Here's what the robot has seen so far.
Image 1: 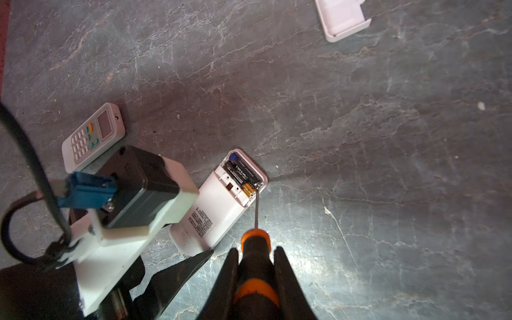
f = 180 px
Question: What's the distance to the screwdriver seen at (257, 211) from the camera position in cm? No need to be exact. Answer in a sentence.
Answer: The z-distance from the camera to the screwdriver seen at (257, 211) is 19 cm.

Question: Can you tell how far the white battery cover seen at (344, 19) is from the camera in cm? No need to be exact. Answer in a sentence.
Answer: Relative to the camera, the white battery cover seen at (344, 19) sits at a depth of 17 cm.

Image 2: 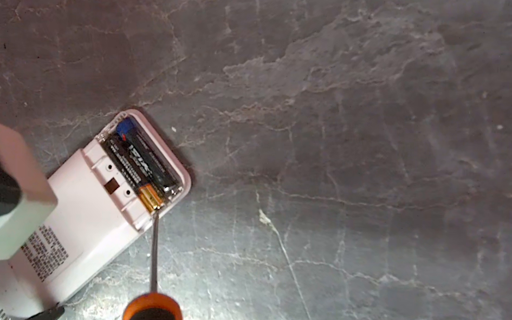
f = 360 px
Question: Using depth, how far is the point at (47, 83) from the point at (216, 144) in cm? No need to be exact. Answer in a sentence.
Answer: The point at (47, 83) and the point at (216, 144) sit about 10 cm from each other.

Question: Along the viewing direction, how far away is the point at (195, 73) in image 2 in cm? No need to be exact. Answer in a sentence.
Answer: Looking through the camera, the point at (195, 73) in image 2 is about 19 cm away.

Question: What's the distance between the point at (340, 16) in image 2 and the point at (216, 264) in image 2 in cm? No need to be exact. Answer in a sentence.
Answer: The direct distance between the point at (340, 16) in image 2 and the point at (216, 264) in image 2 works out to 13 cm.

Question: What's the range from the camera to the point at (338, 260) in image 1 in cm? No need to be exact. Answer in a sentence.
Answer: The distance between the camera and the point at (338, 260) in image 1 comes out to 17 cm.

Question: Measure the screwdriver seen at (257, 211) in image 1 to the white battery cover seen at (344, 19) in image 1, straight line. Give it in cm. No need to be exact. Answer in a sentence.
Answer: The actual distance between the screwdriver seen at (257, 211) in image 1 and the white battery cover seen at (344, 19) in image 1 is close to 20 cm.

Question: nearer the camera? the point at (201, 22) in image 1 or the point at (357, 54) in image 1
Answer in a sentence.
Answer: Looking at the point at (201, 22) in image 1 and the point at (357, 54) in image 1, what sits nearer the lens is the point at (357, 54) in image 1.

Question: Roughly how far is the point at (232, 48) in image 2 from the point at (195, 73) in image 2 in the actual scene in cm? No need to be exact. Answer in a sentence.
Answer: A straight line from the point at (232, 48) in image 2 to the point at (195, 73) in image 2 would be 2 cm long.

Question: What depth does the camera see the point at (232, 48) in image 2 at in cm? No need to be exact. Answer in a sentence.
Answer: The range from the camera to the point at (232, 48) in image 2 is 19 cm.

